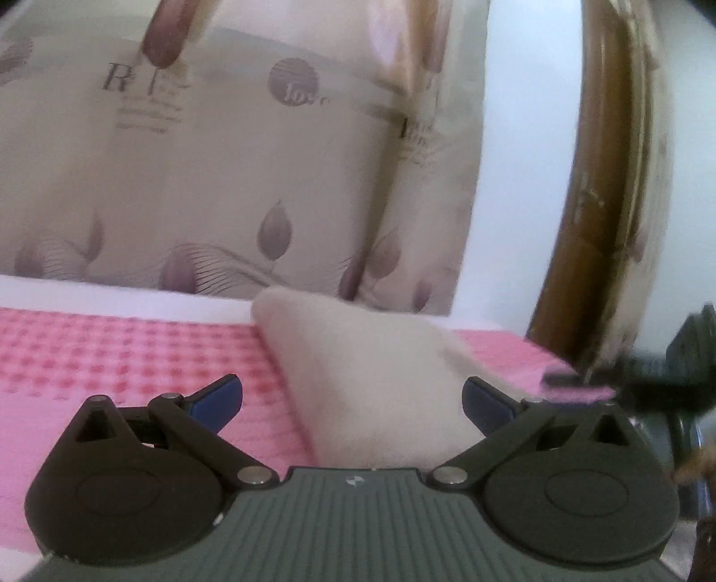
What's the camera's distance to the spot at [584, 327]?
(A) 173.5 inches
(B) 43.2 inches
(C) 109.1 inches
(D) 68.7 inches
(B)
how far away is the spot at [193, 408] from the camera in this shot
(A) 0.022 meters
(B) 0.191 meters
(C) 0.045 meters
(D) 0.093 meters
(D)
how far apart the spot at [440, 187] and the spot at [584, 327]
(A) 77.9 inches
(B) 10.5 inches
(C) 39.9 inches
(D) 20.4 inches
(C)
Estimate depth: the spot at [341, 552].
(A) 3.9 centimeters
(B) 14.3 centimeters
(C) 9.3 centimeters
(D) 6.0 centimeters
(A)
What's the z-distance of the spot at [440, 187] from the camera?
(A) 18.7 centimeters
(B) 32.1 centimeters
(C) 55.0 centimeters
(C)
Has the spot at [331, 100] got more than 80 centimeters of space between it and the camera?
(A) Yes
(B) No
(B)
